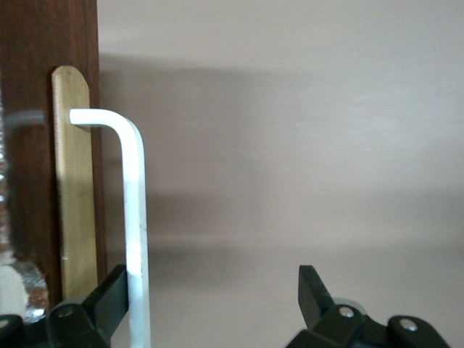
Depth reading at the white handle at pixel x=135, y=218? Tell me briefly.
Maybe 5.3 inches.
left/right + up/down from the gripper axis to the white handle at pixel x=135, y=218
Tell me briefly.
1.4 inches left and 1.8 inches up, then it's aligned.
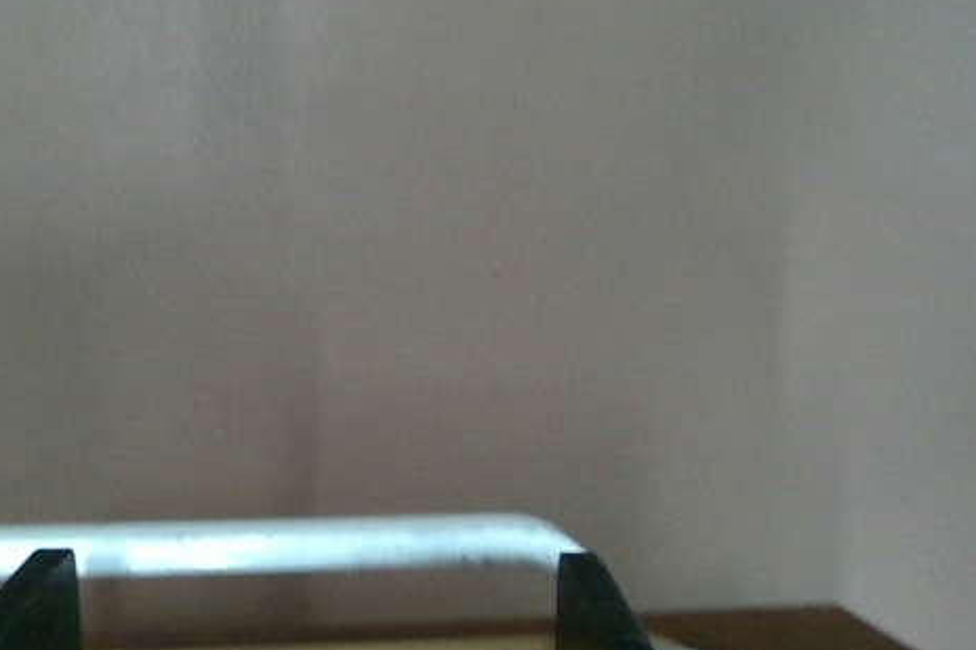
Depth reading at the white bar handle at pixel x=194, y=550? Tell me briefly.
Maybe 6.9 inches.
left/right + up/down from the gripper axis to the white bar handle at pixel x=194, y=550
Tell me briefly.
1.1 inches left and 0.2 inches up, then it's aligned.
